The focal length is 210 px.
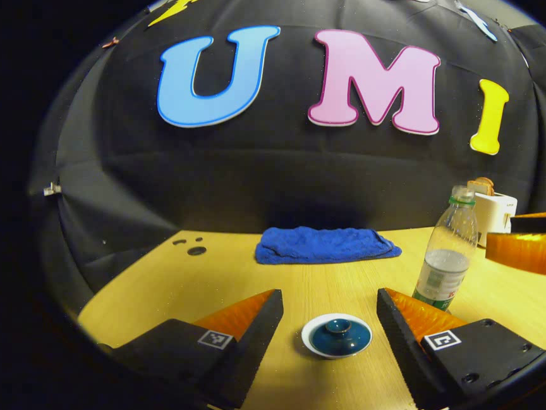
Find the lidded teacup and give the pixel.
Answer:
(337,337)

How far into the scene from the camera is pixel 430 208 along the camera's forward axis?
50.0cm

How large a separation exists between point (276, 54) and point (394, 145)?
15.60 inches

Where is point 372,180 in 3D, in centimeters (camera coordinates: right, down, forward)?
(25.5, -7.3, 48.3)

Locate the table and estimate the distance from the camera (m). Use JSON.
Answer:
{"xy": [174, 285], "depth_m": 0.360}

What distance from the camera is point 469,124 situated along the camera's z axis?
34.5cm

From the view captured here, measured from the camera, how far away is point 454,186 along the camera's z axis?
1.467 feet

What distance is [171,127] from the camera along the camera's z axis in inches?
17.91

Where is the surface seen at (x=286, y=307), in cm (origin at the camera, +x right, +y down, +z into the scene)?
(1.1, 19.1, 29.9)

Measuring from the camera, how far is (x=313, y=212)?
555 mm

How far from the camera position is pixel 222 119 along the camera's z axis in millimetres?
431

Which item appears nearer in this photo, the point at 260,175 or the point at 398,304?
the point at 398,304

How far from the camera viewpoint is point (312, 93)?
39.5cm

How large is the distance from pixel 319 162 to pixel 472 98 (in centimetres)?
54.8

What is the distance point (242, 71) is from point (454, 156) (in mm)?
634

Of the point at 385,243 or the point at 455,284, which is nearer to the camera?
the point at 455,284

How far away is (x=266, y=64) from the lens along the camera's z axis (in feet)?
1.22

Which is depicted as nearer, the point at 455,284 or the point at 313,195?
the point at 455,284

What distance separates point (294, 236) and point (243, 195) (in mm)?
184
